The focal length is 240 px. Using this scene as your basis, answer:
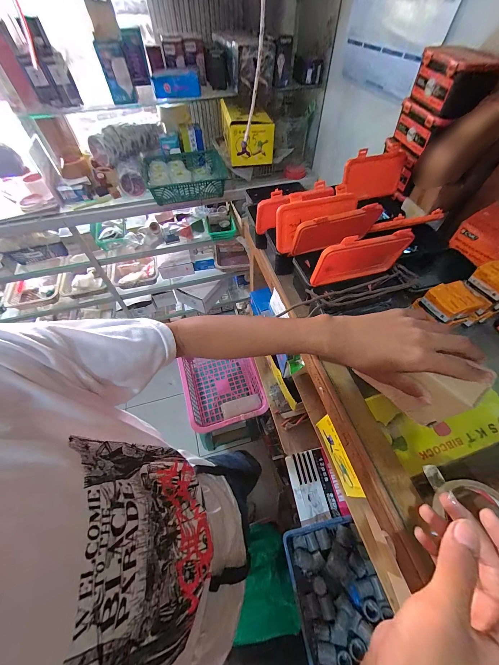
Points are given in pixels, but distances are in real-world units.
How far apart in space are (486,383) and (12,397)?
0.463 metres

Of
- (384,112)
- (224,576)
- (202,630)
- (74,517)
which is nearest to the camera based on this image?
(74,517)

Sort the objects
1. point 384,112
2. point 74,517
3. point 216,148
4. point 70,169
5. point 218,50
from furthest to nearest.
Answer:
point 216,148, point 70,169, point 218,50, point 384,112, point 74,517

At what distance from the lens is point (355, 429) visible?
0.337m

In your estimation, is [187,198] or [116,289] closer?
[187,198]

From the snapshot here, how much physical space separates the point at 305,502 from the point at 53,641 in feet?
2.061

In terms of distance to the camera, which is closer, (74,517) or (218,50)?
(74,517)

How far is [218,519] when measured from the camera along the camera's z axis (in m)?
0.452

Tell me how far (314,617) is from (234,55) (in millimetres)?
1558

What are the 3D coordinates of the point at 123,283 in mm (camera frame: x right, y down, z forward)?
(-644, -249, 1236)

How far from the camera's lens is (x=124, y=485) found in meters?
0.286

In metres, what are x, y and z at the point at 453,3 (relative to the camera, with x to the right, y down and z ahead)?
(0.386, -0.623, 0.459)

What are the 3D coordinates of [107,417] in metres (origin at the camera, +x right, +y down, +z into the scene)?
(-0.182, 0.108, 0.309)

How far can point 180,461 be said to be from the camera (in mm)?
416

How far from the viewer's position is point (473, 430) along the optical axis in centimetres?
46.5

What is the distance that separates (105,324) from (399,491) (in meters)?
0.435

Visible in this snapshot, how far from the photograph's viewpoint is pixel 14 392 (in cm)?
21.1

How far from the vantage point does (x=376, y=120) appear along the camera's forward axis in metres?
0.755

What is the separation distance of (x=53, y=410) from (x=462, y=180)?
0.706m

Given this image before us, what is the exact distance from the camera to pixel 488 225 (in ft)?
1.306

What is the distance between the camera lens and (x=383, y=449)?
12.50 inches

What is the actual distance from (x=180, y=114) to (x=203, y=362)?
43.24 inches

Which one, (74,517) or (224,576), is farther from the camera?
(224,576)
